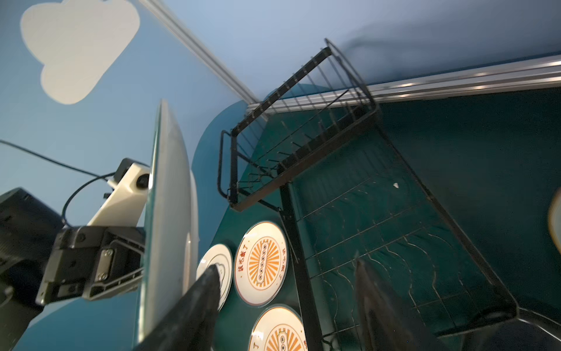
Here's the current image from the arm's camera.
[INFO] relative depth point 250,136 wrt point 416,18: 50.6 cm
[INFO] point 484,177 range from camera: 33.4 cm
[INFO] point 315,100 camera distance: 59.9 cm
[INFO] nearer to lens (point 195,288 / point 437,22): point 195,288
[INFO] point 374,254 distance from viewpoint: 38.2 cm
